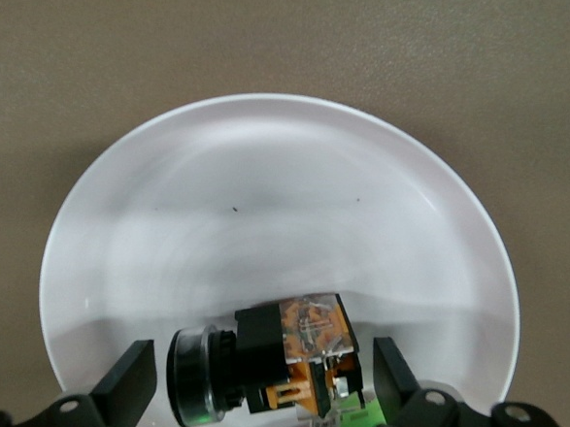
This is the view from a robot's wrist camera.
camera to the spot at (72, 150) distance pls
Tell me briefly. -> 15.5 cm.
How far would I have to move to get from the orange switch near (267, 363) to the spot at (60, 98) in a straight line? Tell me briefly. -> roughly 13.1 cm
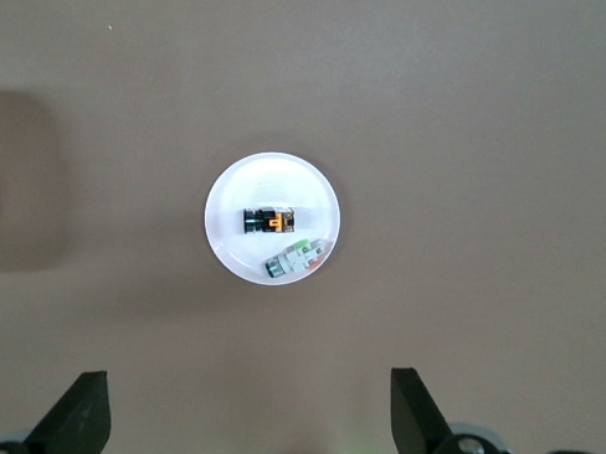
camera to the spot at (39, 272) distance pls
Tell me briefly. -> 68.4 cm.
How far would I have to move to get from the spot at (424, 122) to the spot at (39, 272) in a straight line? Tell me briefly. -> roughly 58.6 cm
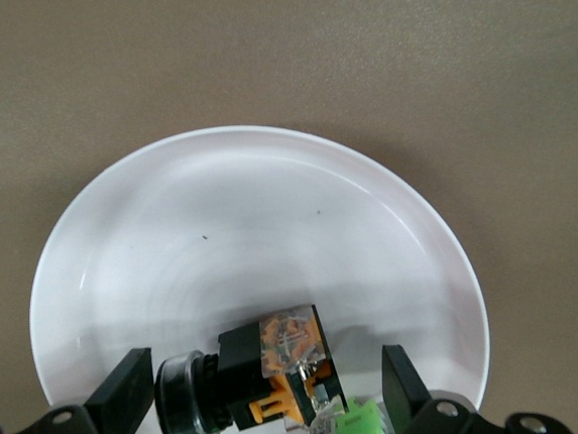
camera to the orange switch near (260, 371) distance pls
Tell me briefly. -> 14.0 cm.
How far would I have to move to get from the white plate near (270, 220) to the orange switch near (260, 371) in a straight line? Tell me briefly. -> roughly 5.8 cm
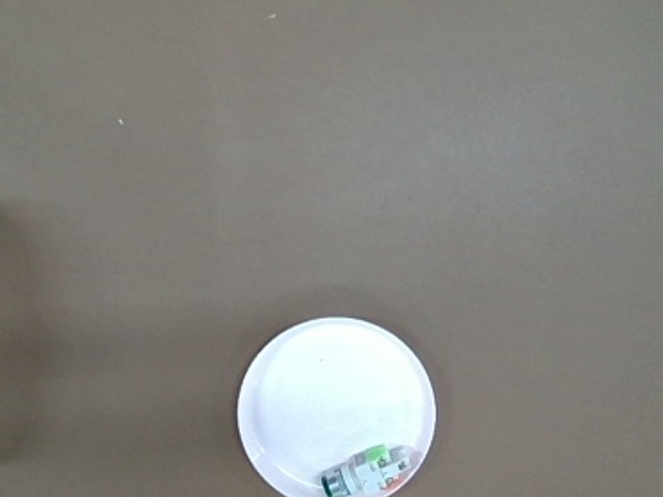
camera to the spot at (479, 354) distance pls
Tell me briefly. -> 64.8 cm.
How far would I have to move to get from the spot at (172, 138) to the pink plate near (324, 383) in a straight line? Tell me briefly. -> roughly 26.8 cm
